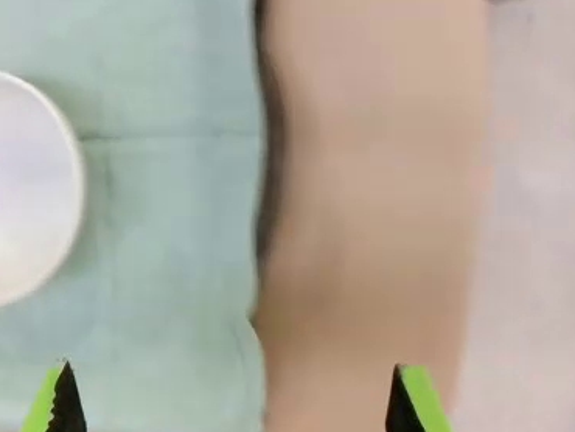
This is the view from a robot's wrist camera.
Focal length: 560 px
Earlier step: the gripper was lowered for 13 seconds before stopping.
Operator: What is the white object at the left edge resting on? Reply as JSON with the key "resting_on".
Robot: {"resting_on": "pale green cloth-like sheet"}
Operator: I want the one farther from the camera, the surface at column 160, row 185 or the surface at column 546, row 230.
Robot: the surface at column 546, row 230
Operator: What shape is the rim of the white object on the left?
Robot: Round, partly cut off
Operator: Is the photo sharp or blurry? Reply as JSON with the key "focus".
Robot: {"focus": "blurry"}
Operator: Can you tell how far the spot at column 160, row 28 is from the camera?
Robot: 10.9 inches
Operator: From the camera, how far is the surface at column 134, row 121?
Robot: 11.1 inches
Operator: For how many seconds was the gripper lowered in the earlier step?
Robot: The gripper was lowered for 13 seconds.
